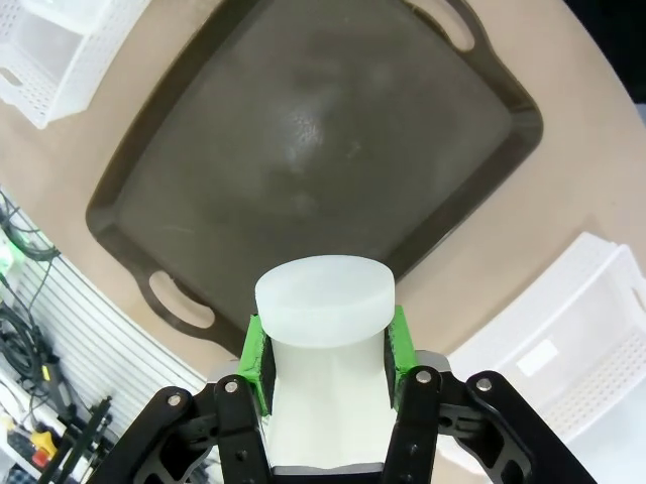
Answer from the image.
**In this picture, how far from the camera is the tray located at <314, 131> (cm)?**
31.3 centimeters or so.

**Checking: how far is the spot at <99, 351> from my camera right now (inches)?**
Roughly 24.7 inches.

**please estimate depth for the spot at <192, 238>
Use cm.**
Roughly 36.0 centimeters from the viewpoint.

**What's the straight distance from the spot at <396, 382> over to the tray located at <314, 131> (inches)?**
approx 9.8 inches

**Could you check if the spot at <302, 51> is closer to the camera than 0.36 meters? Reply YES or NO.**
YES

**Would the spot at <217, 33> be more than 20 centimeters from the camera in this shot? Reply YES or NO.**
YES

